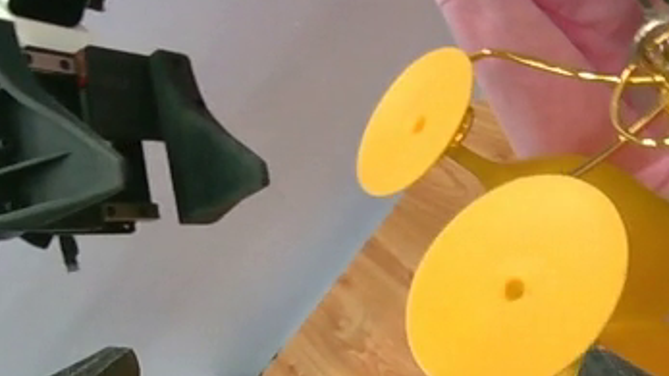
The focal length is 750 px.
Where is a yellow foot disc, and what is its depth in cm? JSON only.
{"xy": [417, 120], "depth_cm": 34.0}
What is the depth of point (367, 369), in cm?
79.2
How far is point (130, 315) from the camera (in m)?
0.883
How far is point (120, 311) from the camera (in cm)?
87.6
